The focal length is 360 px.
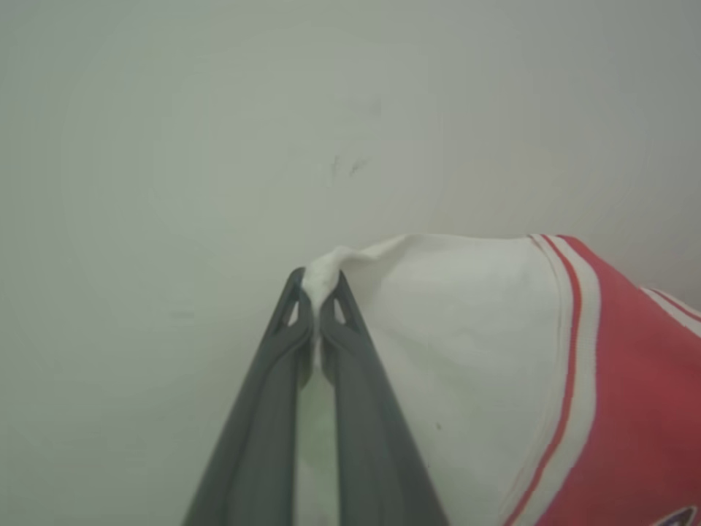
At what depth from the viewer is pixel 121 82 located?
18.3 centimetres

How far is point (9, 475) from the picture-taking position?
27.7 centimetres

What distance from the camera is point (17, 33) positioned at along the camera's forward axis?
16.8 centimetres

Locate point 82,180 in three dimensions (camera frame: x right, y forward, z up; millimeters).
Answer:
(-160, 200, 49)

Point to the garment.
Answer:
(473,351)

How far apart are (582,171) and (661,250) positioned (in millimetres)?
95

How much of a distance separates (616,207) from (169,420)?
1.177 feet

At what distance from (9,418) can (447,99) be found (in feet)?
1.285

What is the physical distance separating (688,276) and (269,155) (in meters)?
0.319

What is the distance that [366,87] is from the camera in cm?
19.9

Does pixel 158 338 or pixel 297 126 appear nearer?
pixel 297 126

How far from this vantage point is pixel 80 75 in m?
0.180

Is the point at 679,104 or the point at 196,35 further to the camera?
the point at 679,104

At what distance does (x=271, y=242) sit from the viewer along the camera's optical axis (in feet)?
0.743

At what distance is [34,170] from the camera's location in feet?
0.637

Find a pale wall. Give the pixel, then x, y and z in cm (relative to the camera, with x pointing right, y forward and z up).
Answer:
(86, 147), at (-15.3, 19.3, 6.7)

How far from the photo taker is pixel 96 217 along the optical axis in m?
0.208

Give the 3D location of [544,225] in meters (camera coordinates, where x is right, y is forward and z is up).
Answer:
(0.129, 0.242, 0.025)

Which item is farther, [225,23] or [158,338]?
[158,338]
